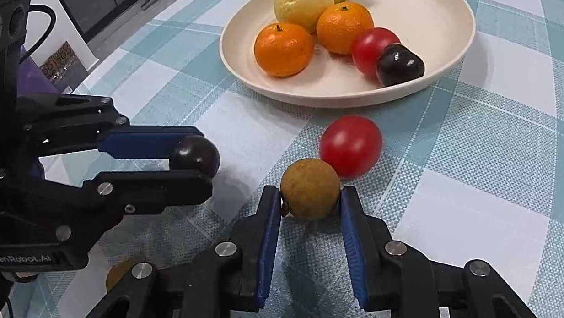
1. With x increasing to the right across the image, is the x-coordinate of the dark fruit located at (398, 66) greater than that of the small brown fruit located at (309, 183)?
yes
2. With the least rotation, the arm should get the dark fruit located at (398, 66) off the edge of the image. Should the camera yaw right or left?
left
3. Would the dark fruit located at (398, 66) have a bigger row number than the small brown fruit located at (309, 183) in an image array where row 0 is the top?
no
